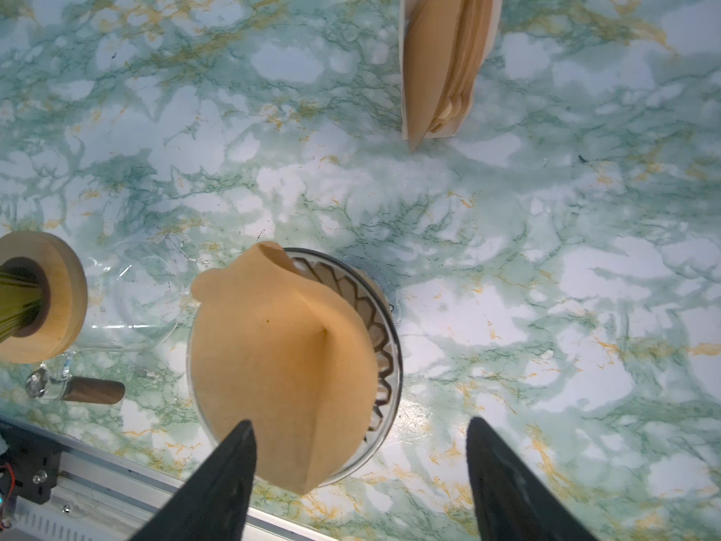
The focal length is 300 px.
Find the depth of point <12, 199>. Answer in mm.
Roughly 399 mm
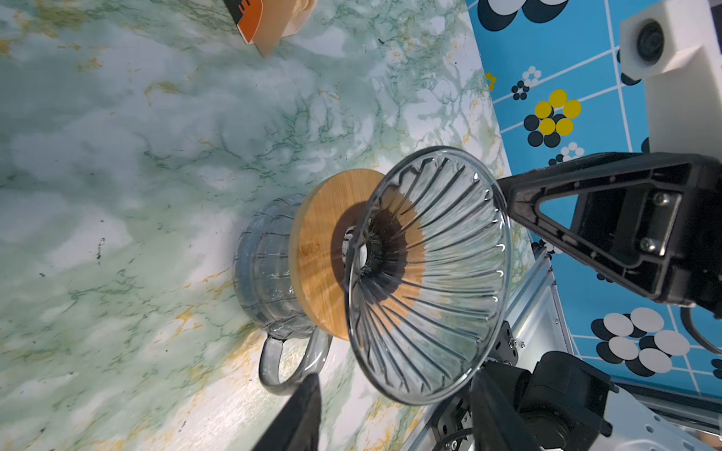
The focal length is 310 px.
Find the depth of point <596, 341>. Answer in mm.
Roughly 590 mm
